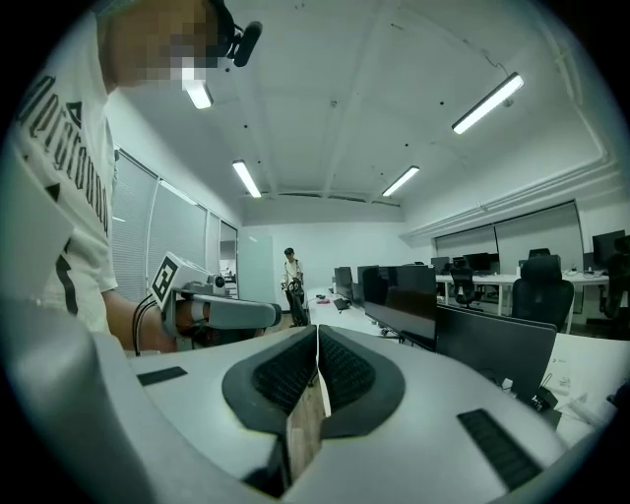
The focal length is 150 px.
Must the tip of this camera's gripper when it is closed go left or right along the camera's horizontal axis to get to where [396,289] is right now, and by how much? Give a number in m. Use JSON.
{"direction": "right", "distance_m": 0.409}

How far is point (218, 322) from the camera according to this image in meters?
0.145

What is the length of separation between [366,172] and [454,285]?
334.4 cm

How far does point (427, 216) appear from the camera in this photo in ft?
11.665

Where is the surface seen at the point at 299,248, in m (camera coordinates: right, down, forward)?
(-0.495, -0.105, 3.959)

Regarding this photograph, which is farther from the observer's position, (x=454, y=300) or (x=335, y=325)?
(x=454, y=300)

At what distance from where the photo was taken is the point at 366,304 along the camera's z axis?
1037mm

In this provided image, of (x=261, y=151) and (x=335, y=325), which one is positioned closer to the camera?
(x=335, y=325)

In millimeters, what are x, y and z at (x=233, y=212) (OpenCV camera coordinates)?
(-2129, -1020, 3395)

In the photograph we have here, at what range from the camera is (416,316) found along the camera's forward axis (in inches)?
22.05

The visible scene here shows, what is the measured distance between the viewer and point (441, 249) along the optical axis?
358.4 cm

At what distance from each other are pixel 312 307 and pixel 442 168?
4.249m

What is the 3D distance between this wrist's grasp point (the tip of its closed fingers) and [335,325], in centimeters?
119.2

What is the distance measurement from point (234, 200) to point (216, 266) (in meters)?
1.829

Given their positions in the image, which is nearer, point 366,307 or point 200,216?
point 366,307

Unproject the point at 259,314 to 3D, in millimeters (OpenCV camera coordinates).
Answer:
(-66, 70, 155)

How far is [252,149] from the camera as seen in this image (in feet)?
8.431

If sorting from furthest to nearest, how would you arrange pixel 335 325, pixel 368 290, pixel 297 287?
pixel 297 287, pixel 335 325, pixel 368 290

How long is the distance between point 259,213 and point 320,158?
2.227m

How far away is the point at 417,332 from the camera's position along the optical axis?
1.797 ft

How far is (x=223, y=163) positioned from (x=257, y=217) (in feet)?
5.432

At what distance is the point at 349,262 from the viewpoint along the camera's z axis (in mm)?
4055

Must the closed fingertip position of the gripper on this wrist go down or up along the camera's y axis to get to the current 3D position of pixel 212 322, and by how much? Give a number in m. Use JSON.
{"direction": "down", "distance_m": 0.029}

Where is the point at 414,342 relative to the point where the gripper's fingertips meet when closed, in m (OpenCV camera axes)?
(0.458, 0.365, 0.454)

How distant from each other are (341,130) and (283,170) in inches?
71.96

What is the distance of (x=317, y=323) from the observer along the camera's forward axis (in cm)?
122.8

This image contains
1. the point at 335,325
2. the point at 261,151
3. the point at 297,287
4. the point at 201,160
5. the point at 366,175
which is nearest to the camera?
the point at 335,325
